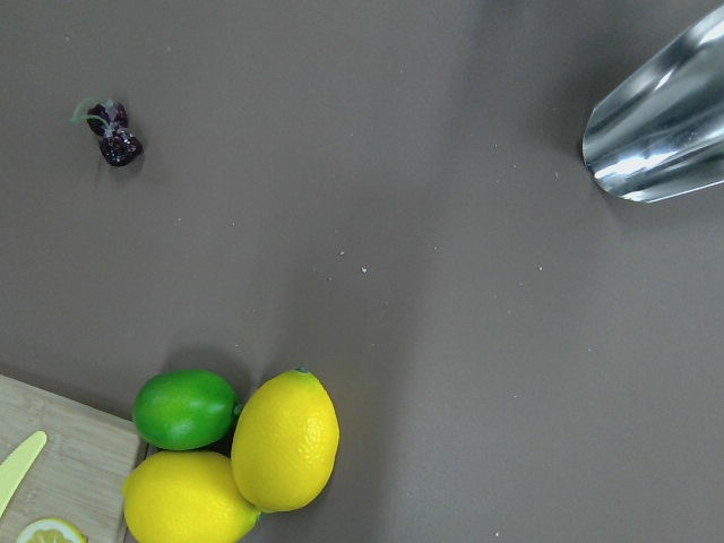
Query: How much distance separates the camera from the spot at pixel column 257, row 252 in meters? Answer in JSON.
Result: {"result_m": 0.378}
Query: How far do you reckon the spot at pixel column 500, row 104 is from the spot at pixel column 111, row 127 in meters? Answer in JSON.
Result: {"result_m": 0.274}
Query: How far apart are the spot at pixel column 373, row 36 and the spot at pixel column 360, row 137 in real space, point to point in meters? Answer in JSON.
Result: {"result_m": 0.070}
